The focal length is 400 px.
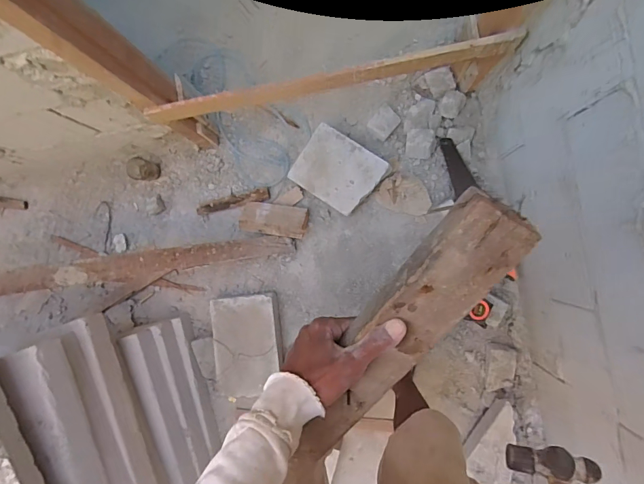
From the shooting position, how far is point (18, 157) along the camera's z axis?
1.163 meters

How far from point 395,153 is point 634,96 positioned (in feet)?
2.307

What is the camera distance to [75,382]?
892mm

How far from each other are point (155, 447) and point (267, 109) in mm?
1055

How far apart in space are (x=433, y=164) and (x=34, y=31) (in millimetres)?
1003

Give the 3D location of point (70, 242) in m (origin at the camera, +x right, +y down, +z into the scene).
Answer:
(-0.886, 0.001, 1.400)

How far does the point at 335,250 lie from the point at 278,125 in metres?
0.448

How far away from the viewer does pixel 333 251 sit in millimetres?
1278

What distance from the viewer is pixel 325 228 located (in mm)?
1276

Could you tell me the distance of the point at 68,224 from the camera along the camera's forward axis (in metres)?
1.401

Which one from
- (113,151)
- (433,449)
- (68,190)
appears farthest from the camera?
(68,190)

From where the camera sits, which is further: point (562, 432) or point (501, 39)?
point (562, 432)

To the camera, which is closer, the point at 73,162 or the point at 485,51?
the point at 485,51

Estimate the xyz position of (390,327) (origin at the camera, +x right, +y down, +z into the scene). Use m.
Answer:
(0.067, 0.084, 0.389)

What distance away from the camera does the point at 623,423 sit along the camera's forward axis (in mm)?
752

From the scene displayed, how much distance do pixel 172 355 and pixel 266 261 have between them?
40.0cm

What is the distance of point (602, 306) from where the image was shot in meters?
0.753

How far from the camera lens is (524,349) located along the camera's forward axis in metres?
1.155

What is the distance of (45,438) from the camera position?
80.7 cm

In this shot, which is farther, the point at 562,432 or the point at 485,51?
the point at 562,432

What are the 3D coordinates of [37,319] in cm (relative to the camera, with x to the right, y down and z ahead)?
(-102.1, 27.7, 142.8)

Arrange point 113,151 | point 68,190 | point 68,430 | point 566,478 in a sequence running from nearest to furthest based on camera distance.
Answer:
point 566,478 < point 68,430 < point 113,151 < point 68,190
